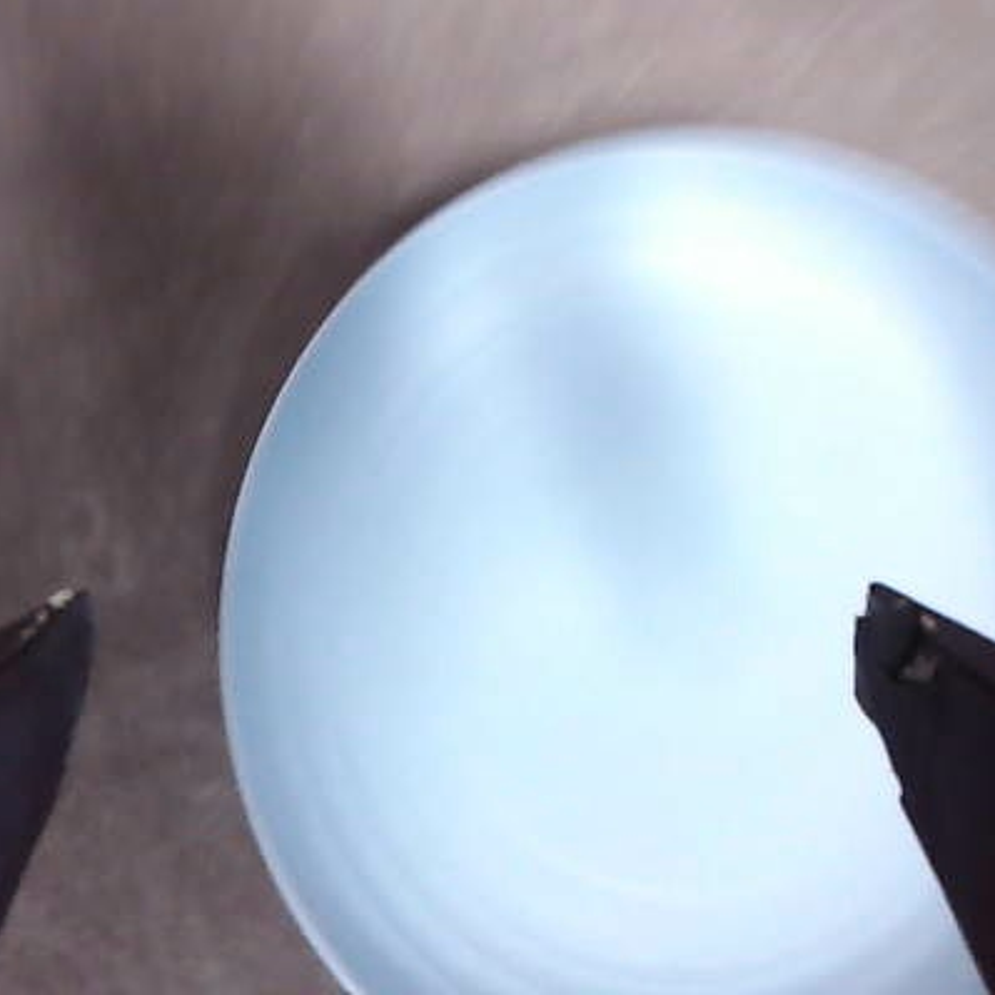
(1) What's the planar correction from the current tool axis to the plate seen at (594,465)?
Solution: The gripper should go 2.6 cm to the right and 3.4 cm down.
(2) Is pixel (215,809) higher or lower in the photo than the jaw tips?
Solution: In the photo, pixel (215,809) appears lower than the jaw tips.
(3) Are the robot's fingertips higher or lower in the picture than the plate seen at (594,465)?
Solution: In the picture, the robot's fingertips appear lower than the plate seen at (594,465).
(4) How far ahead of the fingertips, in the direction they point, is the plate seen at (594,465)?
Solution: I'd say 13.2 cm.
